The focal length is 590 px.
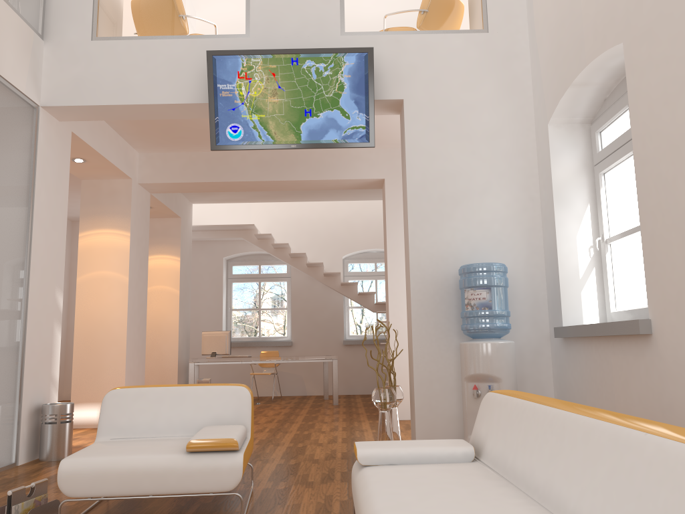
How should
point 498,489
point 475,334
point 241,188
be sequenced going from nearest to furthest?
point 498,489 < point 475,334 < point 241,188

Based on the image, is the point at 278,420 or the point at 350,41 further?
the point at 278,420

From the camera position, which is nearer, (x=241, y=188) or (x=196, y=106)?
(x=196, y=106)

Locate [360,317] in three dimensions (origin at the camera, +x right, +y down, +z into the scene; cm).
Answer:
(40, 136, 1332)

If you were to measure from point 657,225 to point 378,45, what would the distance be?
2.99 m

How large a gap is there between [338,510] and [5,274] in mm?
3181

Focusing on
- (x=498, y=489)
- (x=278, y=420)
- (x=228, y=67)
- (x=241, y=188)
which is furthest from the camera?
(x=241, y=188)

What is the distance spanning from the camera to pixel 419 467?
2548 millimetres

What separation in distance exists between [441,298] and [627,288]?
143cm

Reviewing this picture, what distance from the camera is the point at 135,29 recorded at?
17.3ft

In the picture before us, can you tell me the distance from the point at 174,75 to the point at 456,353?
3.38 m

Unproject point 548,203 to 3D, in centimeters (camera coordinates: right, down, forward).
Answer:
(167, -44, 481)

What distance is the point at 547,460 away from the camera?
197 centimetres

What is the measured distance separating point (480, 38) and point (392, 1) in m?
0.86

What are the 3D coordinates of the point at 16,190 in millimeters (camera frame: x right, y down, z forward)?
(-2626, -536, 4777)

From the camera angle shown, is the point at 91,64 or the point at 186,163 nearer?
the point at 91,64

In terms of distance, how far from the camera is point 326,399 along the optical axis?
33.1 feet

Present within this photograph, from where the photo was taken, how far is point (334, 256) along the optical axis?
11.4 meters

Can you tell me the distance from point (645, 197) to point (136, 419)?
3.21 m

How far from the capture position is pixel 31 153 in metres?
5.01

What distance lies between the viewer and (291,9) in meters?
5.27

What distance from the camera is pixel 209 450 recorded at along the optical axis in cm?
305

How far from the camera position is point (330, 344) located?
11.2m
